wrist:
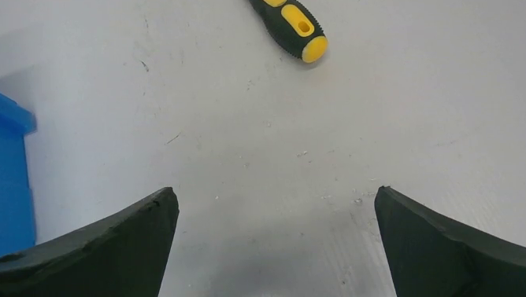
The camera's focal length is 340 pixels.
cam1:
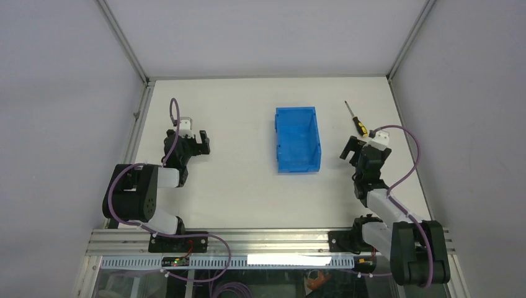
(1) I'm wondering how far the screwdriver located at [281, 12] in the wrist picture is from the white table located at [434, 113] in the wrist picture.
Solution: about 0.122m
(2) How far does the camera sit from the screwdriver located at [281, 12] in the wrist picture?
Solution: about 0.229m
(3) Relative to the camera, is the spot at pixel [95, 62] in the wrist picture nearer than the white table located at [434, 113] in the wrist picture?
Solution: no
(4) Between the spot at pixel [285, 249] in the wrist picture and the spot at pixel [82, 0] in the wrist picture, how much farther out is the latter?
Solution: about 0.102m
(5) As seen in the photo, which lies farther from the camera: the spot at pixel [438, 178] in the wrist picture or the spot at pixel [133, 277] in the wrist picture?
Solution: the spot at pixel [438, 178] in the wrist picture
